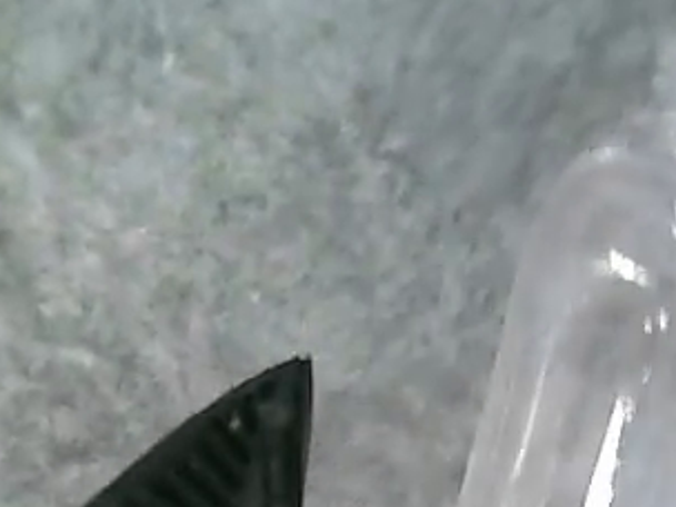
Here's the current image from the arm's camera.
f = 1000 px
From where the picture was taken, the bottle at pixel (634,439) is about 6.7 inches away.
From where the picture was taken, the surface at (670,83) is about 6.1 inches away.
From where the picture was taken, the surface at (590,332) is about 6.7 inches away.
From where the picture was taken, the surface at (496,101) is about 6.1 inches away.
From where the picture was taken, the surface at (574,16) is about 6.0 inches away.
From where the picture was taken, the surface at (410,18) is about 6.0 inches away.
